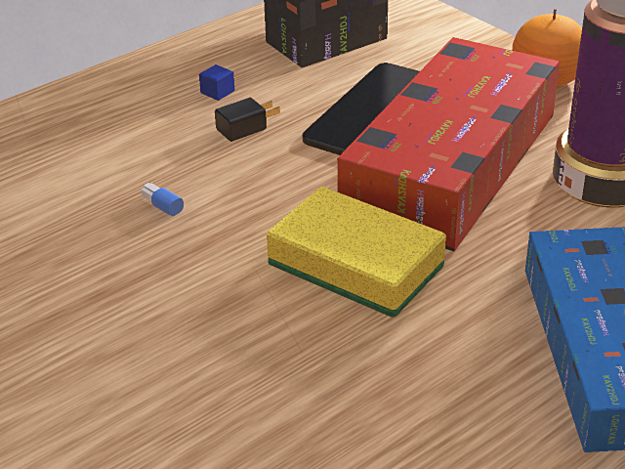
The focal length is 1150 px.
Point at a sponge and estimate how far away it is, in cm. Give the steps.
Position in the image: (356, 250)
Endpoints: (279, 222), (429, 279)
Size in pixels = √((429 − 279)² + (279 − 222)²) = 160 px
Actual size ≈ 12.0 cm
Depth = focal length × actual size / size in pixels = 1150 × 12.0 / 160 = 86.2 cm
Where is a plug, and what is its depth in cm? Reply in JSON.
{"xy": [162, 198], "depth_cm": 91.3}
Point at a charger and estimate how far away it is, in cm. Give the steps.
Position in the image: (243, 118)
Endpoints: (241, 99), (253, 133)
Size in pixels = √((253 − 241)² + (133 − 99)²) = 36 px
Actual size ≈ 3.3 cm
Depth = focal length × actual size / size in pixels = 1150 × 3.3 / 36 = 105.4 cm
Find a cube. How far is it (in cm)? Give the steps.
Position in the image: (217, 82)
Endpoints: (215, 64), (218, 100)
Size in pixels = √((218 − 215)² + (100 − 64)²) = 36 px
Actual size ≈ 3.4 cm
Depth = focal length × actual size / size in pixels = 1150 × 3.4 / 36 = 108.6 cm
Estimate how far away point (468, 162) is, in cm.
87.0
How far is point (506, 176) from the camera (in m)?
0.943
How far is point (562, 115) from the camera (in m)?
1.027
